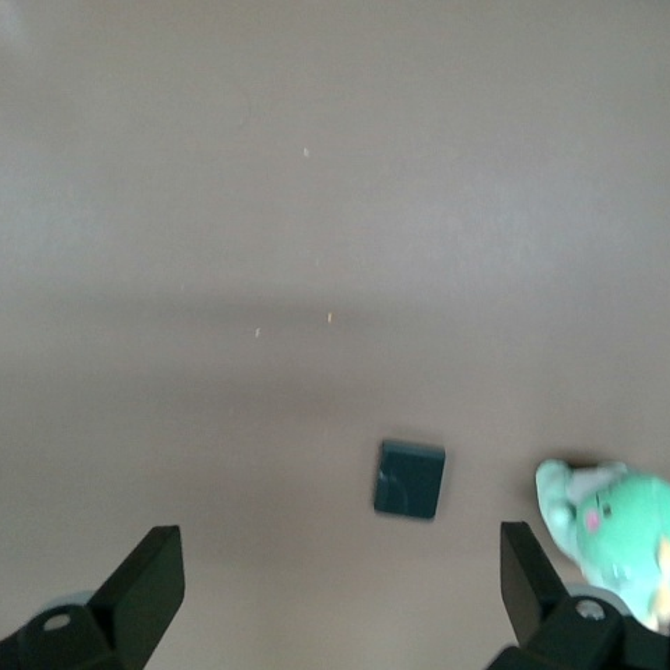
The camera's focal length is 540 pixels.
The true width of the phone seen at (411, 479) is 7.2 centimeters.
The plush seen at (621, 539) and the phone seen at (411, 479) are 23.4 centimeters apart.
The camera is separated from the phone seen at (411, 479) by 61.1 centimeters.
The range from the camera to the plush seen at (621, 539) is 44.5 centimeters.
